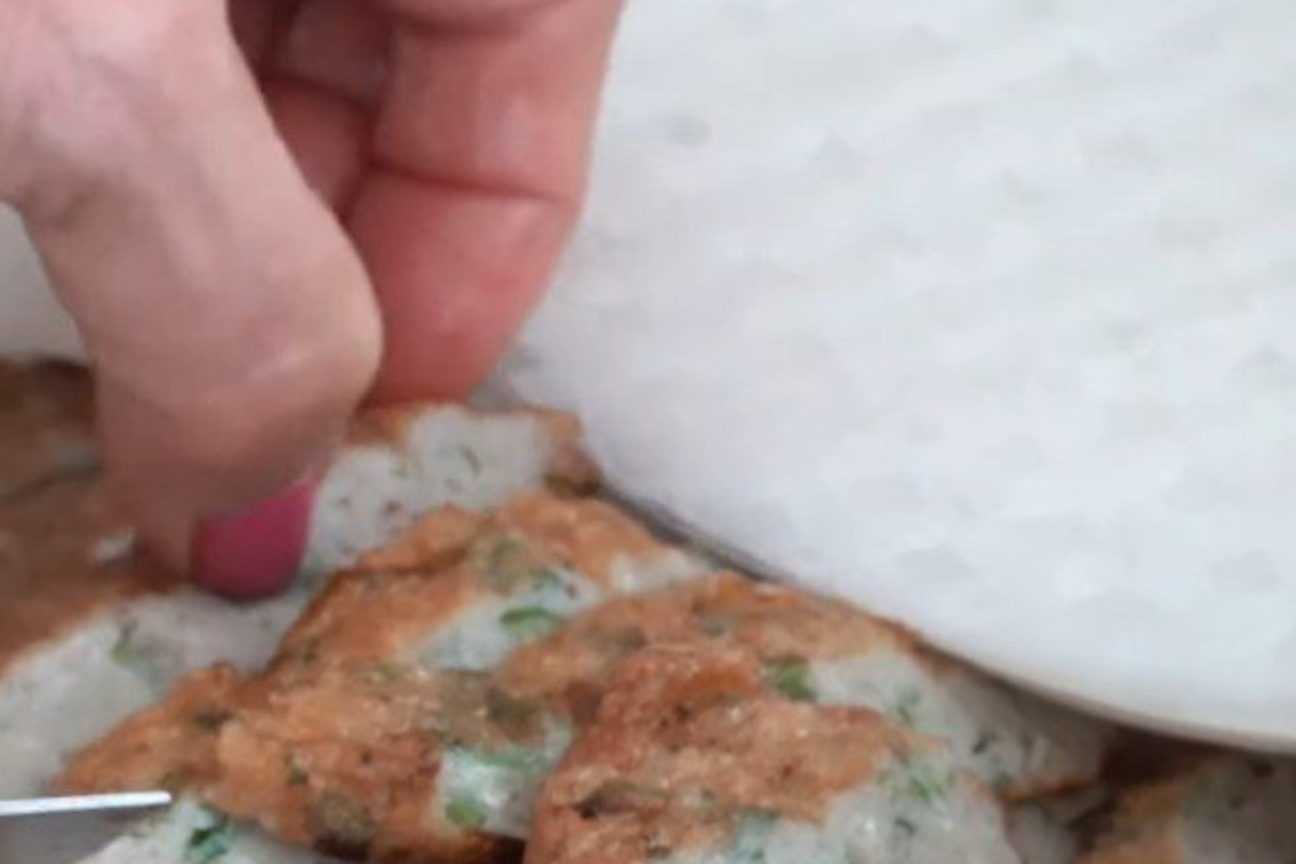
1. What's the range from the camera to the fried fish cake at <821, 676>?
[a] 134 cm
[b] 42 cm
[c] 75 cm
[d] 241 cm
b
